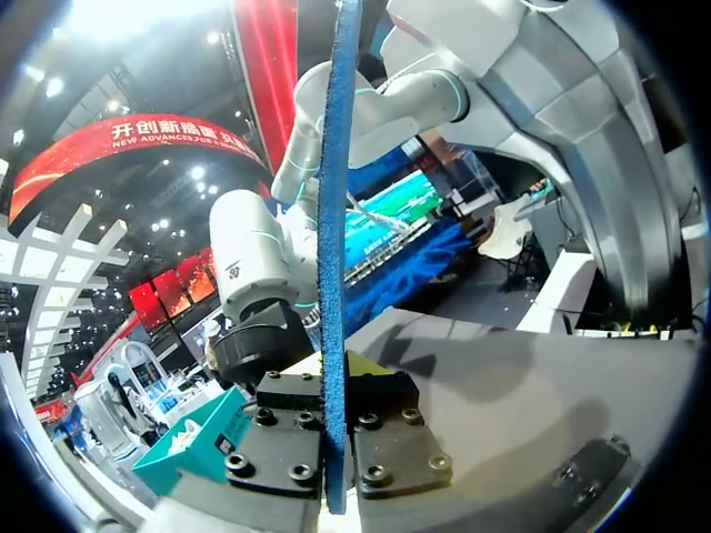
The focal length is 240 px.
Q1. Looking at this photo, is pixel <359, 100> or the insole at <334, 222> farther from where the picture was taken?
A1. pixel <359, 100>

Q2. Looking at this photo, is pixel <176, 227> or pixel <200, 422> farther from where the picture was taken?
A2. pixel <176, 227>

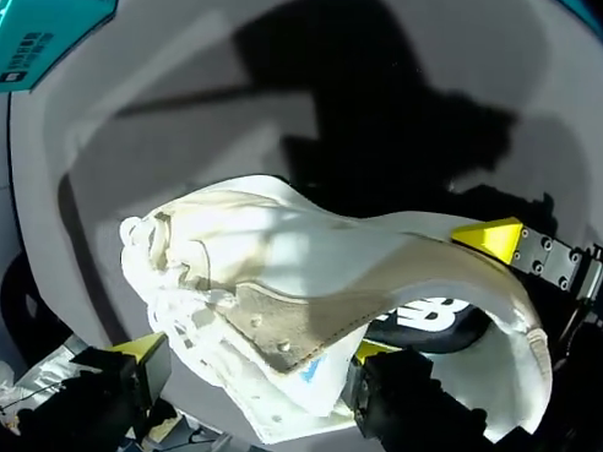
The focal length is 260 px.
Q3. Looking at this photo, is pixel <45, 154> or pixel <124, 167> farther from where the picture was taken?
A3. pixel <45, 154>

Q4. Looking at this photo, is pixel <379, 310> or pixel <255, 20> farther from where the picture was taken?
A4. pixel <255, 20>

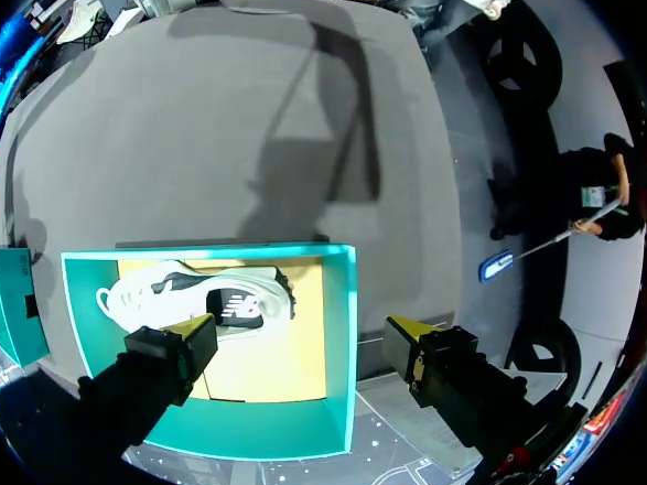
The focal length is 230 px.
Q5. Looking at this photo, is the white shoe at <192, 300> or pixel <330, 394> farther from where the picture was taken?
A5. pixel <330, 394>

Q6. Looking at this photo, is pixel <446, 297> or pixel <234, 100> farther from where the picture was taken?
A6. pixel <446, 297>

